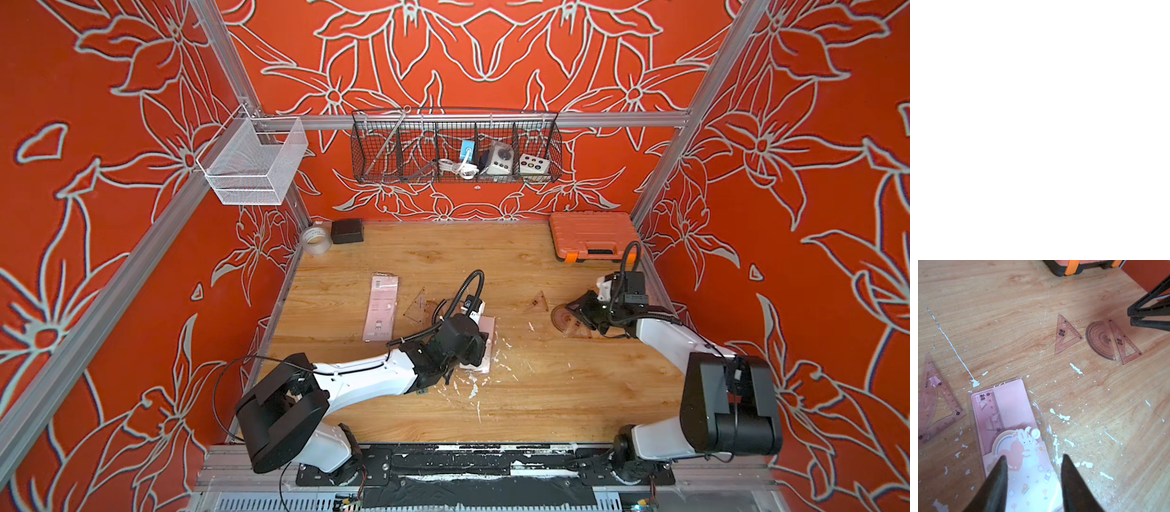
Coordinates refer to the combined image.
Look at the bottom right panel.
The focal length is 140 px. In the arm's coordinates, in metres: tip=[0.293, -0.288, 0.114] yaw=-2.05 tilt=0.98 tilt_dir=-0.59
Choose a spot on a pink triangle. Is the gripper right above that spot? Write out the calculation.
Pink triangle: pixel (938, 402)
Where the gripper would land: (1019, 463)
Error right in the image: about -0.116 m
Error up in the image: about 0.068 m
Image right, in the arm's axes = (cos(yaw), sin(yaw)) = (cos(-2.05), sin(-2.05)) = (-0.461, -0.887)
Image up, in the arm's axes = (-sin(yaw), cos(yaw)) = (0.887, -0.461)
Move = error right * image right + error up * image up = -0.116 * (-0.461, -0.887) + 0.068 * (0.887, -0.461) = (0.114, 0.072) m
New position = tip + move = (0.293, -0.288) + (0.114, 0.072) = (0.407, -0.216) m
Length of the move = sqrt(0.114^2 + 0.072^2) = 0.135 m
Lined up (within 0.02 m)? 0.135 >= 0.02, so no
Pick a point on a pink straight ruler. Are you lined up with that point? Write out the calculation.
Pink straight ruler: pixel (988, 412)
Where the gripper would land: (1019, 463)
Error right in the image: about -0.046 m
Error up in the image: about 0.058 m
Image right, in the arm's axes = (cos(yaw), sin(yaw)) = (cos(-2.05), sin(-2.05)) = (-0.461, -0.887)
Image up, in the arm's axes = (-sin(yaw), cos(yaw)) = (0.887, -0.461)
Move = error right * image right + error up * image up = -0.046 * (-0.461, -0.887) + 0.058 * (0.887, -0.461) = (0.073, 0.014) m
New position = tip + move = (0.293, -0.288) + (0.073, 0.014) = (0.366, -0.274) m
Length of the move = sqrt(0.073^2 + 0.014^2) = 0.074 m
Lined up (within 0.02 m)? 0.074 >= 0.02, so no
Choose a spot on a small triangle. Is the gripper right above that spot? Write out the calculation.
Small triangle: pixel (1065, 333)
Where the gripper would land: (1019, 463)
Error right in the image: about 0.084 m
Error up in the image: about 0.222 m
Image right, in the arm's axes = (cos(yaw), sin(yaw)) = (cos(-2.05), sin(-2.05)) = (-0.461, -0.887)
Image up, in the arm's axes = (-sin(yaw), cos(yaw)) = (0.887, -0.461)
Move = error right * image right + error up * image up = 0.084 * (-0.461, -0.887) + 0.222 * (0.887, -0.461) = (0.158, -0.177) m
New position = tip + move = (0.293, -0.288) + (0.158, -0.177) = (0.451, -0.465) m
Length of the move = sqrt(0.158^2 + (-0.177)^2) = 0.237 m
Lined up (within 0.02 m)? 0.237 >= 0.02, so no
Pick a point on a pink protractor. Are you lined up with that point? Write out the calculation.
Pink protractor: pixel (1100, 340)
Where the gripper would land: (1019, 463)
Error right in the image: about 0.163 m
Error up in the image: about 0.219 m
Image right, in the arm's axes = (cos(yaw), sin(yaw)) = (cos(-2.05), sin(-2.05)) = (-0.461, -0.887)
Image up, in the arm's axes = (-sin(yaw), cos(yaw)) = (0.887, -0.461)
Move = error right * image right + error up * image up = 0.163 * (-0.461, -0.887) + 0.219 * (0.887, -0.461) = (0.119, -0.246) m
New position = tip + move = (0.293, -0.288) + (0.119, -0.246) = (0.412, -0.534) m
Length of the move = sqrt(0.119^2 + (-0.246)^2) = 0.273 m
Lined up (within 0.02 m)? 0.273 >= 0.02, so no
